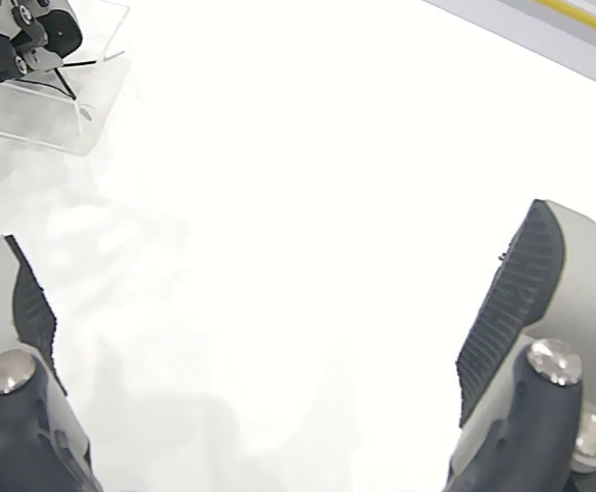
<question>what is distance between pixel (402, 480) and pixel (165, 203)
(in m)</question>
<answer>Just about 0.180 m.</answer>
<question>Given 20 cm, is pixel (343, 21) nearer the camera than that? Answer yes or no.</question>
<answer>no</answer>
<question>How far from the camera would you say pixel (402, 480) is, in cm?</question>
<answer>I'd estimate 24.1 cm.</answer>
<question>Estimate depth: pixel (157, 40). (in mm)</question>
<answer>About 341 mm.</answer>
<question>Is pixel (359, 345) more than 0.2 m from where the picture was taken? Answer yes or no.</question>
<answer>yes</answer>
